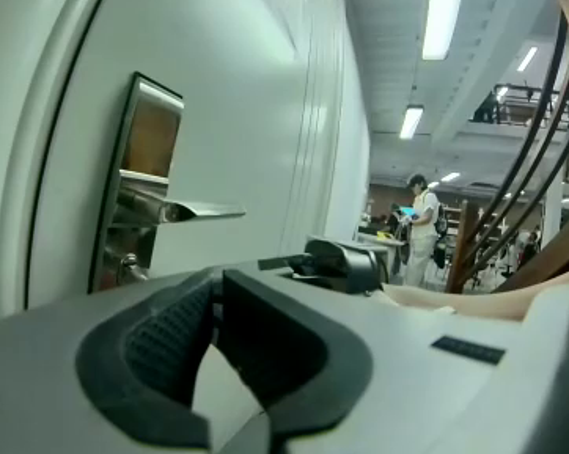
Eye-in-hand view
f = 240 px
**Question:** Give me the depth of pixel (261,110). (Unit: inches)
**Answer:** ~16.3 inches

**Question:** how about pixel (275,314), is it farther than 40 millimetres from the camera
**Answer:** Yes

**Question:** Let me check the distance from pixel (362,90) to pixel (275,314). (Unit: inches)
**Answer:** ~98.3 inches

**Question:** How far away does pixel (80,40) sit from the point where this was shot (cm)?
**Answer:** ~10.5 centimetres

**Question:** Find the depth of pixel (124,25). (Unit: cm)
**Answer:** ~13.4 centimetres

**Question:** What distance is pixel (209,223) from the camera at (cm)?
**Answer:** ~35.3 centimetres

